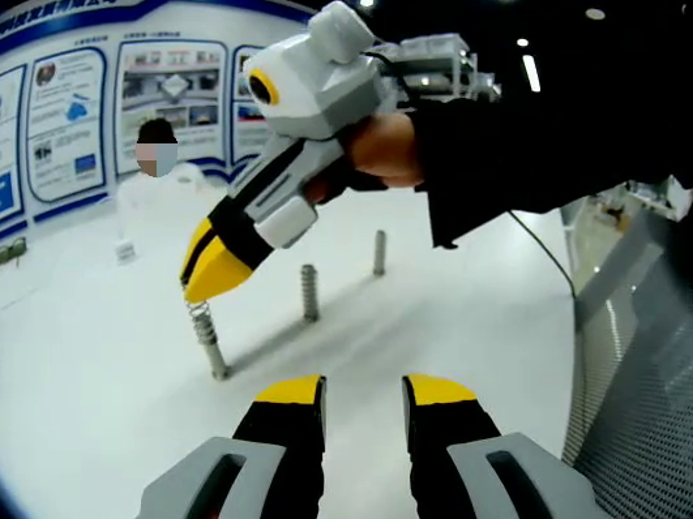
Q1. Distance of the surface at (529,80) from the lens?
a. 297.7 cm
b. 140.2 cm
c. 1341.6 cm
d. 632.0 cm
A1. a. 297.7 cm

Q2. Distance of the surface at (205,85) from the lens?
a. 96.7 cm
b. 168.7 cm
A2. b. 168.7 cm

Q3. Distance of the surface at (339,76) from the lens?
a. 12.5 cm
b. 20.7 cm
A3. a. 12.5 cm

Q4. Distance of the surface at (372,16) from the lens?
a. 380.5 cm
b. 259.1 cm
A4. b. 259.1 cm

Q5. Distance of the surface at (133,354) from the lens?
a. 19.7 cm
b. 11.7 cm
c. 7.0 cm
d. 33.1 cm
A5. a. 19.7 cm

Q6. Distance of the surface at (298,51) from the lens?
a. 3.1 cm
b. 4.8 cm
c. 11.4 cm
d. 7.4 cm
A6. c. 11.4 cm

